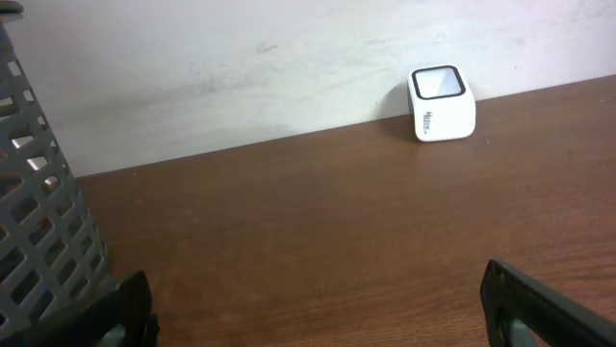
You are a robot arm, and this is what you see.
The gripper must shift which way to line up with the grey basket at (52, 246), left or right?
left
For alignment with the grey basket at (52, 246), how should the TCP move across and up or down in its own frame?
21.1 cm to the left, 9.4 cm down
